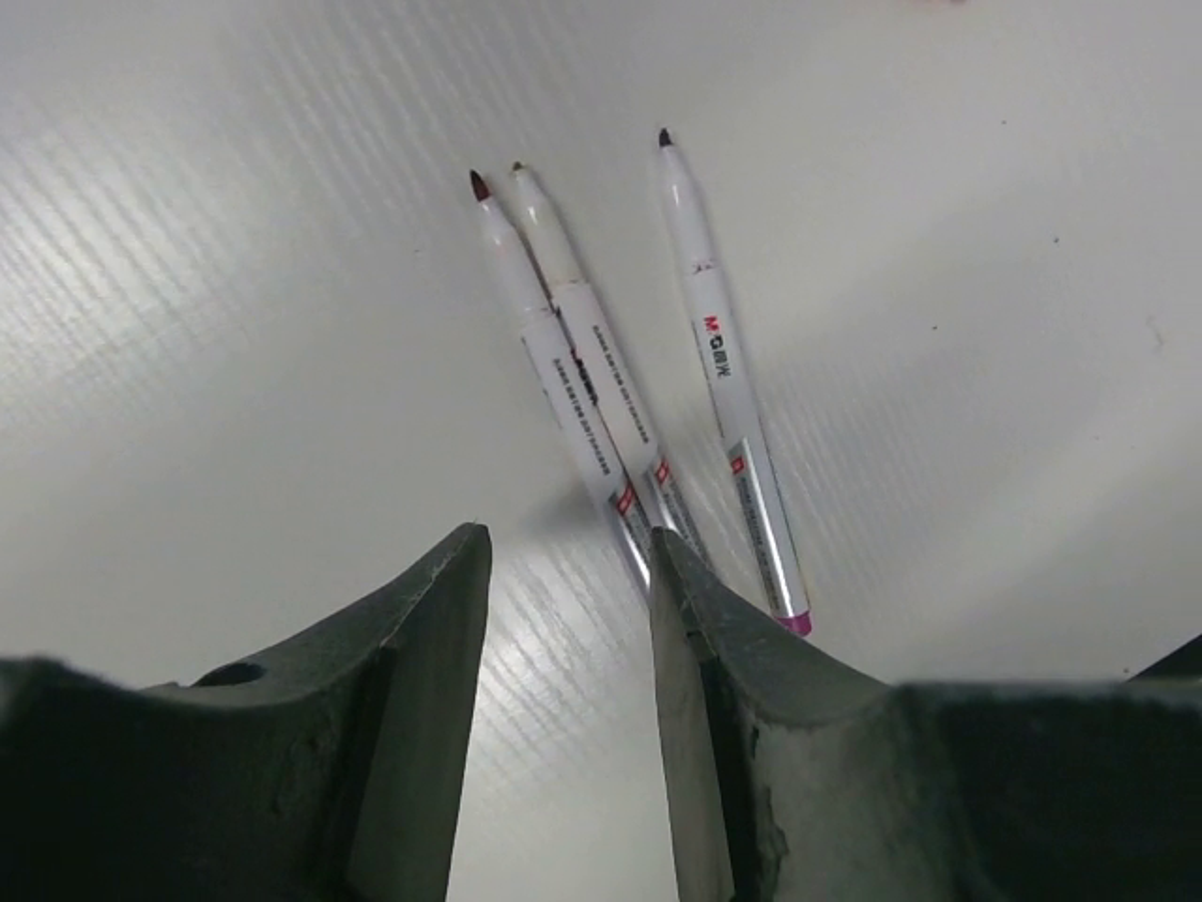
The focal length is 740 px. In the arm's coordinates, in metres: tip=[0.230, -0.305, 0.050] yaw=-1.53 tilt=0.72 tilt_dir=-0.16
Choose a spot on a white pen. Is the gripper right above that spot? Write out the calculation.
White pen: at (703, 280)
Where the gripper would land: (581, 505)
Gap right in the picture ~ 0.028 m
Gap up in the picture ~ 0.055 m
Picture right, in the arm's axes = (cos(yaw), sin(yaw)) = (cos(-1.53), sin(-1.53)) = (0.041, -0.999)
Picture up, in the arm's axes = (-sin(yaw), cos(yaw)) = (0.999, 0.041)
Move = gap right * picture right + gap up * picture up = 0.028 * (0.041, -0.999) + 0.055 * (0.999, 0.041) = (0.056, -0.026) m
New position = tip + move = (0.230, -0.305) + (0.056, -0.026) = (0.286, -0.331) m
Distance to move = sqrt(0.056**2 + (-0.026)**2) = 0.062 m
Lined up (within 0.02 m)? 0.062 >= 0.02, so no
